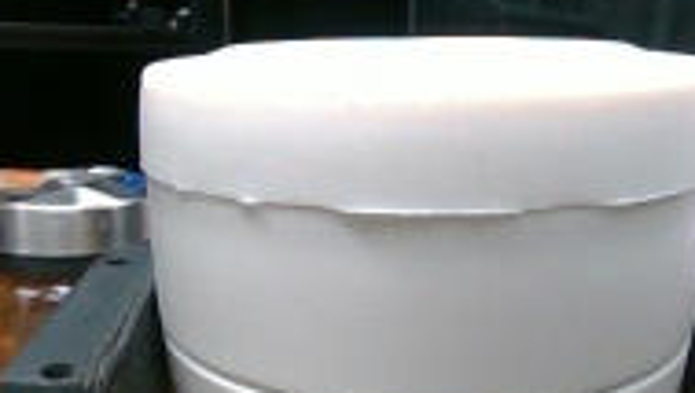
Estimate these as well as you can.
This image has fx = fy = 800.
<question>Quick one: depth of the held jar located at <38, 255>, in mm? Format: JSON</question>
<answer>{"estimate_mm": 213}</answer>
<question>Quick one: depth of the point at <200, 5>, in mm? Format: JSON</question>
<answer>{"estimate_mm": 1386}</answer>
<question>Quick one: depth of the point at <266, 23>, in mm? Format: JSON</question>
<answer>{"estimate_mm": 1410}</answer>
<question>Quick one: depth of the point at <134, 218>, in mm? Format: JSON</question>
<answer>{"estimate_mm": 224}</answer>
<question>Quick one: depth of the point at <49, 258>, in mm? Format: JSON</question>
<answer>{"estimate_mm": 214}</answer>
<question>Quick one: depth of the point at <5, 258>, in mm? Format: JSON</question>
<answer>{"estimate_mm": 214}</answer>
